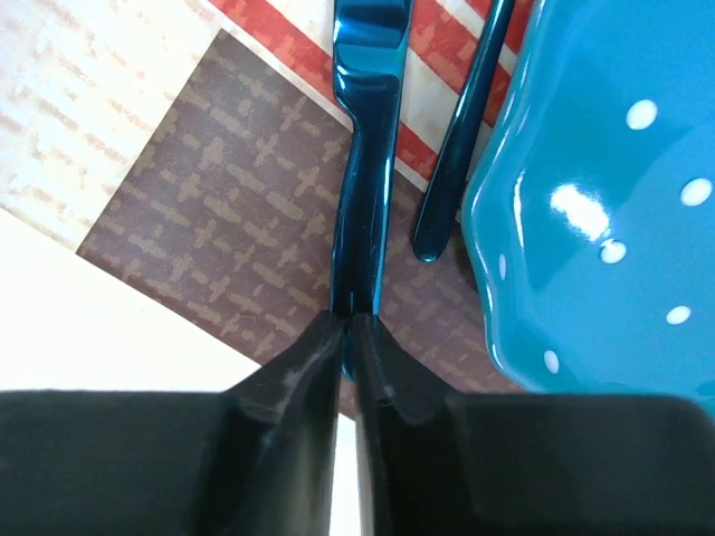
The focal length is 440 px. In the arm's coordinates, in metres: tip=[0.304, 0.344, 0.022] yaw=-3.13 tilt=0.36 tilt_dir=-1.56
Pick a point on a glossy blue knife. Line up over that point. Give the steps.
Glossy blue knife: pixel (363, 168)
Spot straight below the gripper: (347, 319)
Error right in the image ≈ 0.005 m
Error up in the image ≈ 0.052 m
Image right, in the arm's axes = (cos(yaw), sin(yaw)) = (cos(-3.13), sin(-3.13)) = (-1.000, -0.012)
Image up, in the arm's axes = (-sin(yaw), cos(yaw)) = (0.012, -1.000)
Move = error right × image right + error up × image up = 0.005 × (-1.000, -0.012) + 0.052 × (0.012, -1.000) = (-0.004, -0.052) m
New position = tip + move = (0.304, 0.344) + (-0.004, -0.052) = (0.300, 0.292) m
Distance to move = √((-0.004)² + (-0.052)²) = 0.052 m
Lined up before the move (within 0.02 m)? 0.052 ≥ 0.02, so no
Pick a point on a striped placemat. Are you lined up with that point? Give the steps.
Striped placemat: pixel (212, 212)
Spot straight below the gripper: (347, 319)
Error right in the image ≈ -0.043 m
Error up in the image ≈ 0.036 m
Image right, in the arm's axes = (cos(yaw), sin(yaw)) = (cos(-3.13), sin(-3.13)) = (-1.000, -0.012)
Image up, in the arm's axes = (-sin(yaw), cos(yaw)) = (0.012, -1.000)
Move = error right × image right + error up × image up = -0.043 × (-1.000, -0.012) + 0.036 × (0.012, -1.000) = (0.043, -0.035) m
New position = tip + move = (0.304, 0.344) + (0.043, -0.035) = (0.347, 0.309) m
Distance to move = √(0.043² + (-0.035)²) = 0.055 m
Lined up (within 0.02 m)? 0.055 ≥ 0.02, so no
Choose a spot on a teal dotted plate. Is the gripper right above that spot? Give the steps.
Teal dotted plate: pixel (603, 201)
Spot straight below the gripper: (347, 319)
Error right in the image ≈ 0.074 m
Error up in the image ≈ 0.044 m
Image right, in the arm's axes = (cos(yaw), sin(yaw)) = (cos(-3.13), sin(-3.13)) = (-1.000, -0.012)
Image up, in the arm's axes = (-sin(yaw), cos(yaw)) = (0.012, -1.000)
Move = error right × image right + error up × image up = 0.074 × (-1.000, -0.012) + 0.044 × (0.012, -1.000) = (-0.073, -0.045) m
New position = tip + move = (0.304, 0.344) + (-0.073, -0.045) = (0.231, 0.299) m
Distance to move = √((-0.073)² + (-0.045)²) = 0.086 m
Lined up (within 0.02 m)? 0.086 ≥ 0.02, so no
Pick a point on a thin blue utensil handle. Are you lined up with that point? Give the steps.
Thin blue utensil handle: pixel (464, 145)
Spot straight below the gripper: (347, 319)
Error right in the image ≈ 0.034 m
Error up in the image ≈ 0.058 m
Image right, in the arm's axes = (cos(yaw), sin(yaw)) = (cos(-3.13), sin(-3.13)) = (-1.000, -0.012)
Image up, in the arm's axes = (-sin(yaw), cos(yaw)) = (0.012, -1.000)
Move = error right × image right + error up × image up = 0.034 × (-1.000, -0.012) + 0.058 × (0.012, -1.000) = (-0.033, -0.058) m
New position = tip + move = (0.304, 0.344) + (-0.033, -0.058) = (0.271, 0.286) m
Distance to move = √((-0.033)² + (-0.058)²) = 0.067 m
Lined up (within 0.02 m)? 0.067 ≥ 0.02, so no
